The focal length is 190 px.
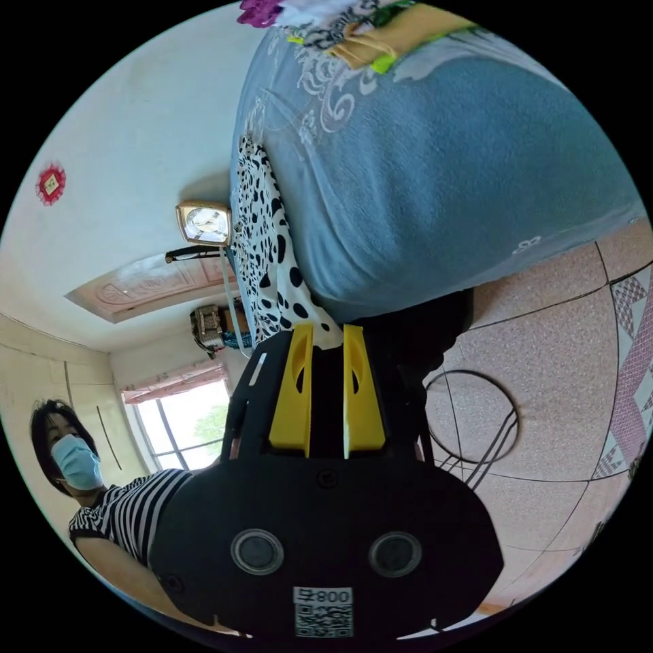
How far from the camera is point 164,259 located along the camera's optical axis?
4.234 feet

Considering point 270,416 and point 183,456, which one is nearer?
point 270,416

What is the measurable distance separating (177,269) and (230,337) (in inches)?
51.54

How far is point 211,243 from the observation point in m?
1.19

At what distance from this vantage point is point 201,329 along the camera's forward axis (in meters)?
2.30

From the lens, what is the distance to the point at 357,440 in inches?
2.38

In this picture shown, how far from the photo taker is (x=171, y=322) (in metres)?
2.40

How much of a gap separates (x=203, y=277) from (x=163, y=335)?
1.77 meters

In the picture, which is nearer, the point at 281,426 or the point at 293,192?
the point at 281,426

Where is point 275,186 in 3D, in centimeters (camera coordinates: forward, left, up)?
(23.8, 8.5, 22.6)

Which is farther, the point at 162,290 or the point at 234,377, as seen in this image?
the point at 234,377

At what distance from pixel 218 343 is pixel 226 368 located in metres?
0.73

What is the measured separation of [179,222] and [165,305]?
5.128 ft

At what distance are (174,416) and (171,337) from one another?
153.6 centimetres

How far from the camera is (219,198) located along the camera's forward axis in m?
0.93

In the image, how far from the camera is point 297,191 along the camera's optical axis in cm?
18.1

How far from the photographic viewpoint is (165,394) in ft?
8.25

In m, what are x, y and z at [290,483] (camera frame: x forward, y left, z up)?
(0.042, 0.011, -0.042)

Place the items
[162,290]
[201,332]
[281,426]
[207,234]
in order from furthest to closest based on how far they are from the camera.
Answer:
[201,332]
[162,290]
[207,234]
[281,426]

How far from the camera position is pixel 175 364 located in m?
2.69

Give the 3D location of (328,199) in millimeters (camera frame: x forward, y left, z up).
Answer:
(136, 1, 110)

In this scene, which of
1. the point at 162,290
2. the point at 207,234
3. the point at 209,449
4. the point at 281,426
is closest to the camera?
the point at 281,426

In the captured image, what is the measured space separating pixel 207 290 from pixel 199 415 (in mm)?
2397
